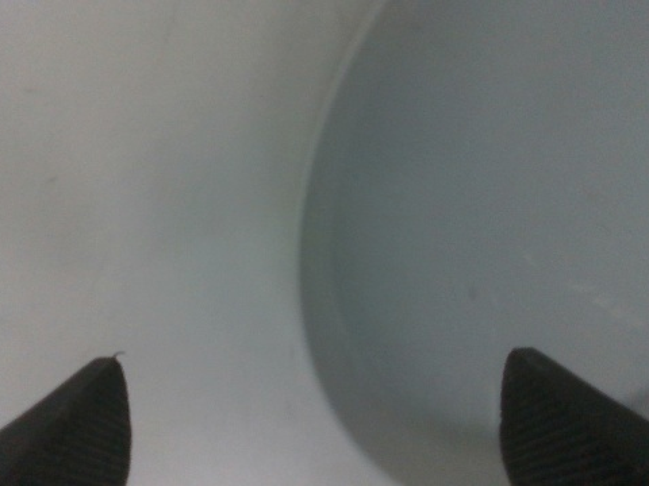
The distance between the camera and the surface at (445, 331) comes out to 0.18 m.
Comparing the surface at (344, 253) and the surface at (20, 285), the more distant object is the surface at (344, 253).
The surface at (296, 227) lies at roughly 0.15 m from the camera.
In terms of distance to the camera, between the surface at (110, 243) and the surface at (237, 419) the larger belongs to the surface at (237, 419).
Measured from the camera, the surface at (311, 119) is 0.15 m away.
